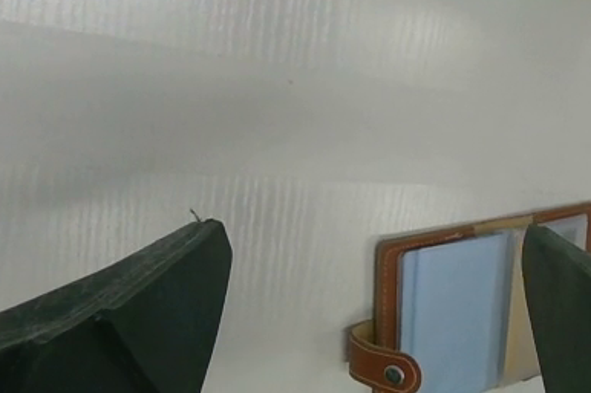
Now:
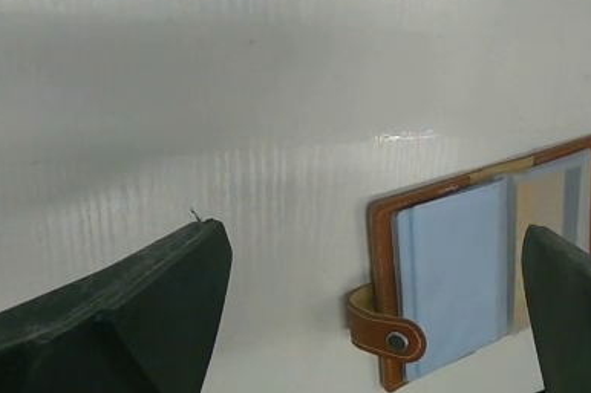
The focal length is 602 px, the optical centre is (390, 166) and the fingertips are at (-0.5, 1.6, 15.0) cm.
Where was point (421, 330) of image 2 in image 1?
[418, 365]
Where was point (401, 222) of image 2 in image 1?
[407, 262]
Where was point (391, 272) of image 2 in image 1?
[393, 309]
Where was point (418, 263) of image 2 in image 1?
[420, 303]
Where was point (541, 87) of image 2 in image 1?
[543, 152]
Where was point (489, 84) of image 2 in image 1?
[495, 143]
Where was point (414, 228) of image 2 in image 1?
[418, 269]
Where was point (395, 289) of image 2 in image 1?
[396, 326]
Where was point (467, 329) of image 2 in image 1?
[460, 374]
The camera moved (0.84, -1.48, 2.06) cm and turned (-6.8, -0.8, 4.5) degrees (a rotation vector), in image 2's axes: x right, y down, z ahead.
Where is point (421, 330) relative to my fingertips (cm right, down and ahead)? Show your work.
Match in image 1: (418, 365)
Lens distortion: small
Without the rotation = (418, 365) rotated by (6.8, 0.8, -4.5) degrees = (438, 286)
Shift in y = 286 − 330 = -44 px
Pixels from centre = 286 − 166 = 120 px
Depth = (focal length × move down − pixels from centre × move ahead) ÷ shift = (602 × (-1.48) − 120 × 2.06) ÷ (-44) = (-890.96 − 247.2) ÷ (-44) = -1138.16 ÷ (-44) = 25.9 cm
Right of the camera = (x − centre x) × depth ÷ focal length = (421 − 390) × 25.9 ÷ 602 = 1.3 cm
Down from the camera = (y − centre y) × depth ÷ focal length = (330 − 166) × 25.9 ÷ 602 = 7.1 cm
Offset = (right, down, depth) − fingertips = (1.3, 7.1, 25.9) − (-0.5, 1.6, 15.0) = (1.8, 5.5, 10.9) cm
Between the fingers? no
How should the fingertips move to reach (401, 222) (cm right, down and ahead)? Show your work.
Match in image 1: (407, 262)
Lens distortion: small
Without the rotation = (407, 262) rotated by (6.8, 0.8, -4.5) degrees = (420, 188)
Shift in y = 188 − 222 = -34 px
Pixels from centre = 188 − 166 = 22 px
Depth = (focal length × move down − pixels from centre × move ahead) ÷ shift = (602 × (-1.48) − 22 × 2.06) ÷ (-34) = (-890.96 − 45.32) ÷ (-34) = -936.28 ÷ (-34) = 27.5 cm
Right of the camera = (x − centre x) × depth ÷ focal length = (401 − 390) × 27.5 ÷ 602 = 0.5 cm
Down from the camera = (y − centre y) × depth ÷ focal length = (222 − 166) × 27.5 ÷ 602 = 2.6 cm
Offset = (right, down, depth) − fingertips = (0.5, 2.6, 27.5) − (-0.5, 1.6, 15.0) = (1.0, 1.0, 12.5) cm
Between the fingers? no
